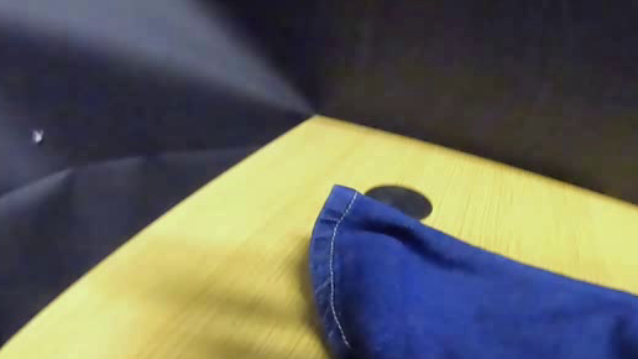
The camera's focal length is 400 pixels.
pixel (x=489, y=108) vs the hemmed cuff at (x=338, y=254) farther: pixel (x=489, y=108)
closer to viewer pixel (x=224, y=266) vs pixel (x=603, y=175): pixel (x=224, y=266)
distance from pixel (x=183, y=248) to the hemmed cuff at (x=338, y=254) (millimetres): 103
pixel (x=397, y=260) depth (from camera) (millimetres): 214
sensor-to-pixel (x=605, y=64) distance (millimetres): 245
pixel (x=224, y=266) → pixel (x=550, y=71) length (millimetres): 300
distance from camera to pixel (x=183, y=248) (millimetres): 245
